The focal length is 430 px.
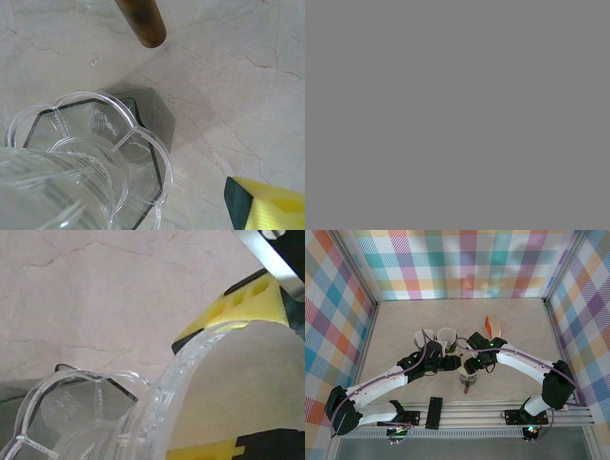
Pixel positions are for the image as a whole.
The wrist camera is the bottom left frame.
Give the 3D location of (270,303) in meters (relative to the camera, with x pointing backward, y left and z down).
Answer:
(-0.186, -0.048, -0.017)

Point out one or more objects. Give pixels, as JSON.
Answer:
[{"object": "white coffee filter", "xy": [262, 376]}]

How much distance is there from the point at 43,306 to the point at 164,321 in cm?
11.8

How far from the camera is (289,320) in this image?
187 millimetres

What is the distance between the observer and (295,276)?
0.376 feet

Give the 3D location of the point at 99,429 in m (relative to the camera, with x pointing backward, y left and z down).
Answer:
(-0.174, 0.022, 0.034)

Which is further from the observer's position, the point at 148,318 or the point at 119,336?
the point at 148,318

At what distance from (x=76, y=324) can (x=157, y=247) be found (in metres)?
0.118

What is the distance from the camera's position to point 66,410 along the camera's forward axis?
0.547 ft

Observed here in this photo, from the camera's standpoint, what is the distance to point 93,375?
0.588 feet

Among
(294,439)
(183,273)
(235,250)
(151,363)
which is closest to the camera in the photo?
(294,439)

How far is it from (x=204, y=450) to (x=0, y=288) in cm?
18.3

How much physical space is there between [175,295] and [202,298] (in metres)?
0.039

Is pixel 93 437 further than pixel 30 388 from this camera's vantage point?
No

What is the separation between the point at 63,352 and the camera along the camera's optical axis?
0.289 m

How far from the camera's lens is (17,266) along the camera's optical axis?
274 mm

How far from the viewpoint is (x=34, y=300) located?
0.917 ft

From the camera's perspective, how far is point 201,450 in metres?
0.133
